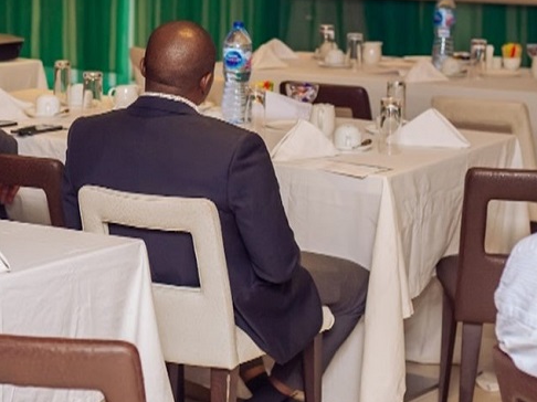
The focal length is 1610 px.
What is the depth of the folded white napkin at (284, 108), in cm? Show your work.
Edge pixels: (263, 106), (312, 106)
True size: about 17.8 cm
Size in the image = 312 - 263 = 49 px
Depth = focal length * true size / size in the image = 1610 * 17.8 / 49 = 584.9 cm
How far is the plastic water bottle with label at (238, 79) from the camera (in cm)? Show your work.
Edge pixels: (238, 20), (236, 125)
True size: about 38.3 cm
Size in the image = sqrt((238 - 236)^2 + (125 - 20)^2) = 105 px
Depth = focal length * true size / size in the image = 1610 * 38.3 / 105 = 587.3 cm
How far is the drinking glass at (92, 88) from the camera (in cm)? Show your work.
Edge pixels: (93, 70), (93, 106)
True size: about 14.1 cm
Size in the image = 106 - 70 = 36 px
Depth = focal length * true size / size in the image = 1610 * 14.1 / 36 = 630.6 cm
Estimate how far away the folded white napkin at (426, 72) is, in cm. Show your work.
Edge pixels: (405, 80), (448, 77)
True size: about 19.1 cm
Size in the image = sqrt((448 - 405)^2 + (80 - 77)^2) = 43 px
Depth = focal length * true size / size in the image = 1610 * 19.1 / 43 = 715.1 cm
